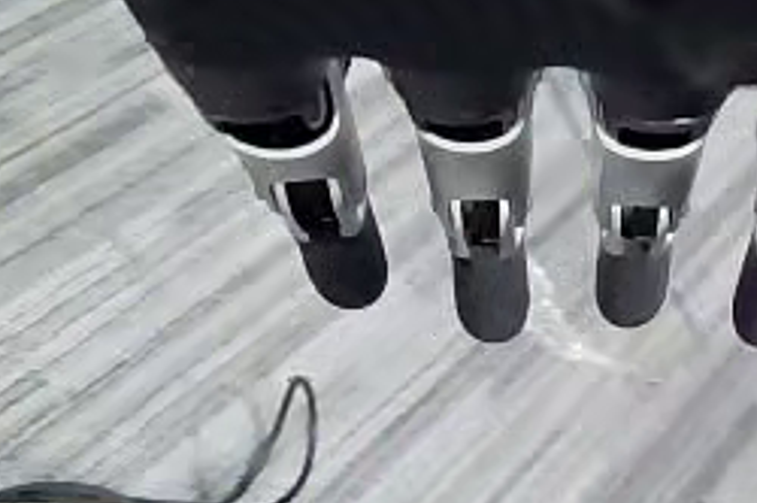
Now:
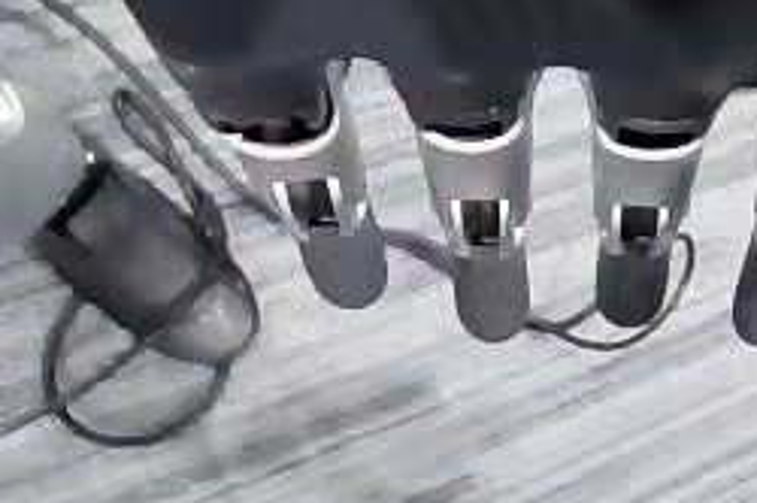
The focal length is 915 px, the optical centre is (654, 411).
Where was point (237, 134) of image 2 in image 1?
on the gripper
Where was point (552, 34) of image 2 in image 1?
on the gripper
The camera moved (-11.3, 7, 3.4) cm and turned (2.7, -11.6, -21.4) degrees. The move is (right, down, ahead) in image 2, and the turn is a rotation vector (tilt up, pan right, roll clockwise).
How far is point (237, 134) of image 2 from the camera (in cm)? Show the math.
Match in image 1: it moves with the camera, so can't triangulate
Depth ≈ 12.9 cm
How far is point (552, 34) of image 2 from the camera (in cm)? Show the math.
Match in image 1: it moves with the camera, so can't triangulate
Depth ≈ 8.5 cm
